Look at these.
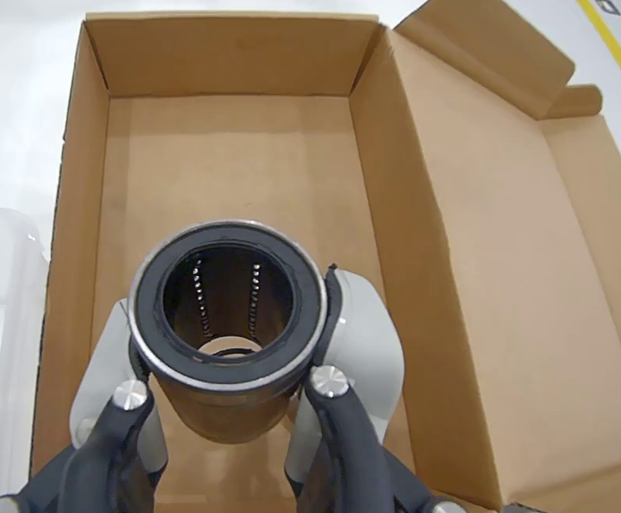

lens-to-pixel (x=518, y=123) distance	363 millimeters
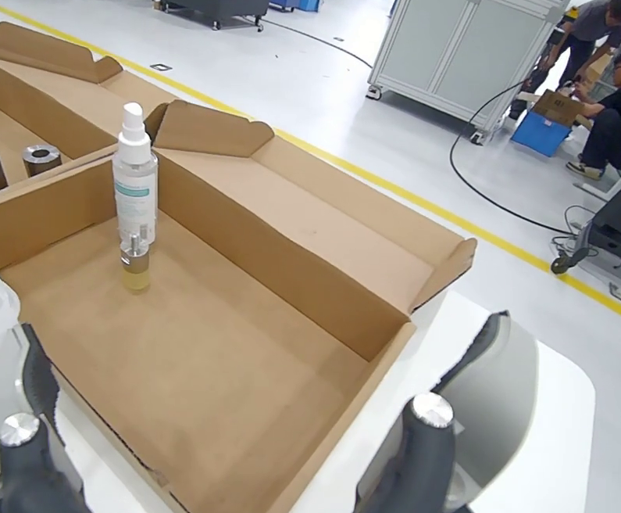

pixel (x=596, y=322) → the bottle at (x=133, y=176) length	1852 millimeters
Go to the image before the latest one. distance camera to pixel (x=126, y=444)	69 millimeters
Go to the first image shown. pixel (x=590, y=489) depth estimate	197 millimeters
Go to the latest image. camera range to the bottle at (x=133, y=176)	314 millimeters
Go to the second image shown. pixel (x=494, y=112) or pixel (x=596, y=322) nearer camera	Pixel (x=596, y=322)
